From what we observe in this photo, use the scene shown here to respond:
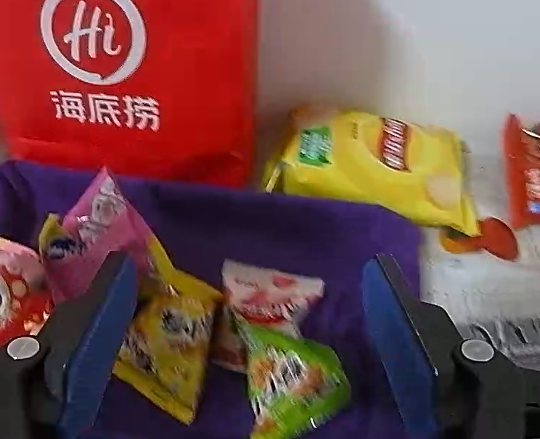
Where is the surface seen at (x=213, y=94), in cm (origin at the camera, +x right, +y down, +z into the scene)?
(-4.0, -8.7, 30.4)

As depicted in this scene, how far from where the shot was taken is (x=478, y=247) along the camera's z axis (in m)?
0.367

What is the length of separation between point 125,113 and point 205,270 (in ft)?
0.436

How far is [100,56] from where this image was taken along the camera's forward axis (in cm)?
29.0

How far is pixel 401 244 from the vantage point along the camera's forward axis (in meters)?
0.328

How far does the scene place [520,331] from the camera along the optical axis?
29.4 centimetres

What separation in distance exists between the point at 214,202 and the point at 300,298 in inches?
4.09

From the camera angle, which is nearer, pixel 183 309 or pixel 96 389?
pixel 96 389

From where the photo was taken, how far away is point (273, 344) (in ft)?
0.761

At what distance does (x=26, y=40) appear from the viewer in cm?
28.2

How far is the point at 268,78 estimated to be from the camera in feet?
1.350

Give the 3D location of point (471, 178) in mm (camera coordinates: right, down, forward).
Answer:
(210, -36, 435)

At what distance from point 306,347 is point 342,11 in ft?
0.940

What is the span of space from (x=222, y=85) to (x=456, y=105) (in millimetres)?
260

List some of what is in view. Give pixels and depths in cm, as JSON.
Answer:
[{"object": "stiff red paper bag", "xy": [119, 17], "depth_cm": 26.6}, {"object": "glossy green packet", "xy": [293, 376], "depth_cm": 21.3}, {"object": "white packet", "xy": [271, 300], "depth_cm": 29.6}]

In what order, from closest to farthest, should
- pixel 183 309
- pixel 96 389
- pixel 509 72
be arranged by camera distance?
pixel 96 389
pixel 183 309
pixel 509 72

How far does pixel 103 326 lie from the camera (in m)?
0.087

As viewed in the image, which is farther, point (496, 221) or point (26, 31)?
point (496, 221)
